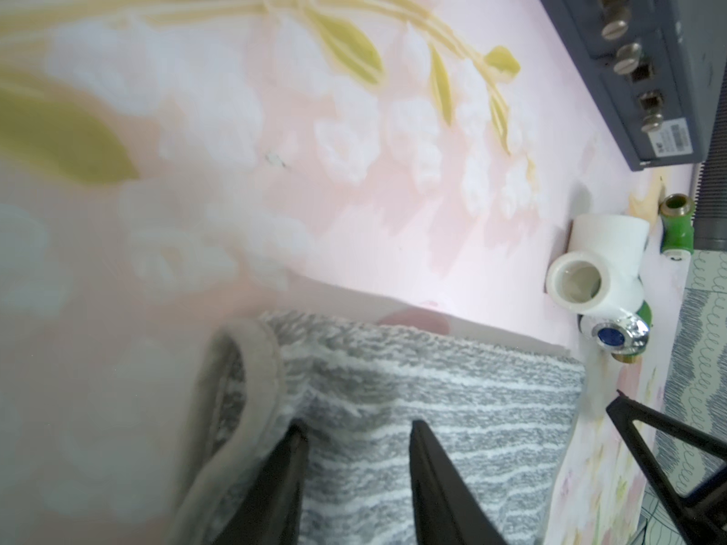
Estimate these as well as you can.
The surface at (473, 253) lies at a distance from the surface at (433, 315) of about 3.6 cm.
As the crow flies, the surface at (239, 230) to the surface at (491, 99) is 12.8 cm.
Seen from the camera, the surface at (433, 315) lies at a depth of 13.5 cm.
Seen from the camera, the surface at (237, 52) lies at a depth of 7.6 cm.
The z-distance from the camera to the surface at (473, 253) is 14.7 cm.
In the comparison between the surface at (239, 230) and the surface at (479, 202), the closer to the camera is the surface at (239, 230).
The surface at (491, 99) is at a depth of 14.1 cm.
